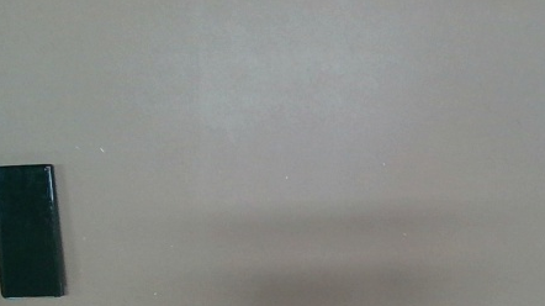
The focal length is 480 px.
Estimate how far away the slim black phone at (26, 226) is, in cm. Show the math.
Physical size ≈ 15.7 cm
Edge pixels: (20, 165), (34, 296)
Apparent size = √((34 - 20)² + (296 - 165)²) = 132 px
Distance from the camera = focal length · physical size / apparent size = 480 · 15.7 / 132 = 57.1 cm
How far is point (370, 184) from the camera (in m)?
0.561
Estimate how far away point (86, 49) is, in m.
0.537
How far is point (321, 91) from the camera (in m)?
0.547
